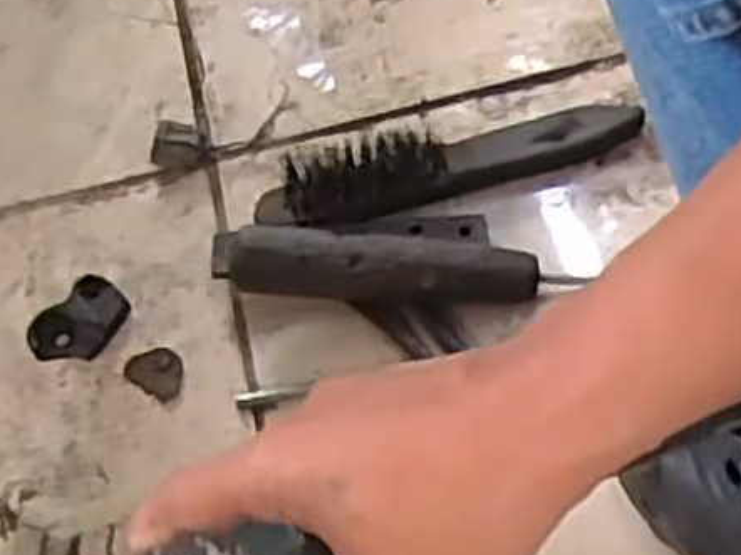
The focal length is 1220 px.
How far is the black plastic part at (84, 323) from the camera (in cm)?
69.0
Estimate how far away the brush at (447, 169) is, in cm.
73.1
